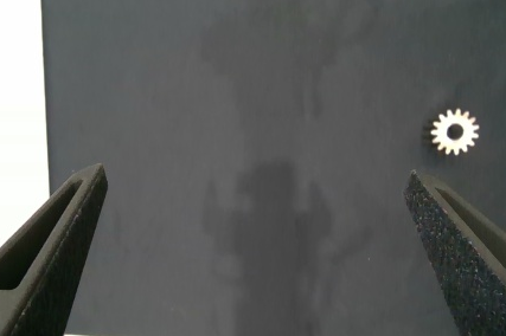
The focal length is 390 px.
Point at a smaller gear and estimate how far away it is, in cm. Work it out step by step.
Position in the image: (454, 131)
Opposite edges: (431, 131), (475, 131)
Apparent size = 475 - 431 = 44 px
True size: about 4.0 cm
Depth = focal length * true size / apparent size = 390 * 4.0 / 44 = 35.5 cm
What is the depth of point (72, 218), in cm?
9.7
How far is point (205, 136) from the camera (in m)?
0.414
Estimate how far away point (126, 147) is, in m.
0.425
